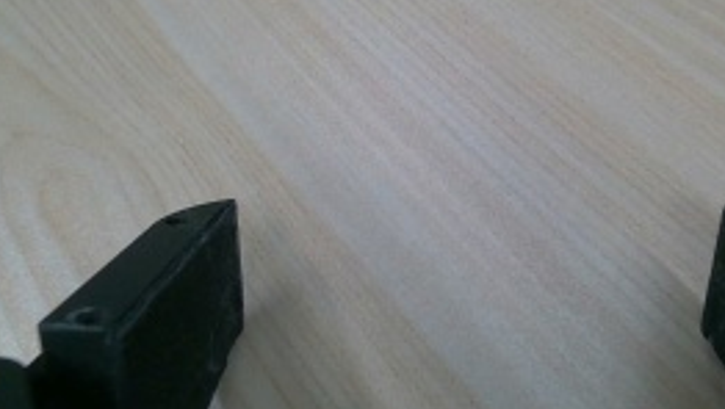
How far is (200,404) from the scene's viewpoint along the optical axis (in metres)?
0.079

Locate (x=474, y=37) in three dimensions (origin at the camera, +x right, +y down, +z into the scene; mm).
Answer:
(25, -37, 131)

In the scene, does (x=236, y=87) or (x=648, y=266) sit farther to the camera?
(x=236, y=87)

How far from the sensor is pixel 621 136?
0.116 metres

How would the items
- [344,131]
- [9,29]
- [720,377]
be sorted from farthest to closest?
[9,29] → [344,131] → [720,377]

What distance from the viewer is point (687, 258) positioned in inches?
4.08

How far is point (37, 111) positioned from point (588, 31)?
0.119 metres

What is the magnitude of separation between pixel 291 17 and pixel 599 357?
0.096 meters

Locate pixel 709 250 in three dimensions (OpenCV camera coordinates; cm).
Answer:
(6.3, 0.8, 10.4)

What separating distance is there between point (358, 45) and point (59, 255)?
7.2cm

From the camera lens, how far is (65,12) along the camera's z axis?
0.144 meters

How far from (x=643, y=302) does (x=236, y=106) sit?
0.087 m

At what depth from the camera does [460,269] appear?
106 millimetres

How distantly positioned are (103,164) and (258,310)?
4.5cm

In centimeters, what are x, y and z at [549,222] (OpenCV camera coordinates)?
(3.5, 0.3, 10.9)

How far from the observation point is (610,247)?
10.6cm

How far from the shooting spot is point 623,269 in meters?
0.104

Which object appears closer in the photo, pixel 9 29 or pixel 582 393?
pixel 582 393

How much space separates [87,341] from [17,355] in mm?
57

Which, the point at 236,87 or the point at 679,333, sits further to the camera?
the point at 236,87

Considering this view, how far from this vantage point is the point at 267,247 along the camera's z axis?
0.112 metres

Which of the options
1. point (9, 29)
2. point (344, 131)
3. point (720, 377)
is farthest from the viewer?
point (9, 29)

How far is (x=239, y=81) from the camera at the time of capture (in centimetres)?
13.0
